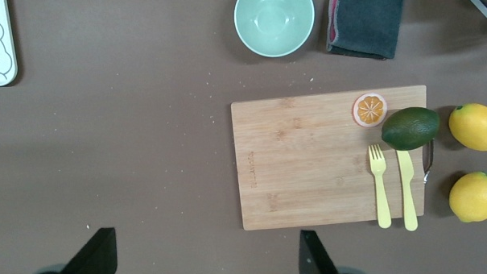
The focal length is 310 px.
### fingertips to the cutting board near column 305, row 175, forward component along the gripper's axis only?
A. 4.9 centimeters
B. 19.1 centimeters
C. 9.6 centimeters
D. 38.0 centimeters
D

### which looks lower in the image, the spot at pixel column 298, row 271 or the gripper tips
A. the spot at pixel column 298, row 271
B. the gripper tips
A

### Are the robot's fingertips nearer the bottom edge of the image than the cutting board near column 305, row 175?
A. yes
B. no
A

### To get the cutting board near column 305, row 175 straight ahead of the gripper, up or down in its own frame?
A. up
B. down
B

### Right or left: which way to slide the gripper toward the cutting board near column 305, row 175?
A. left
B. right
B

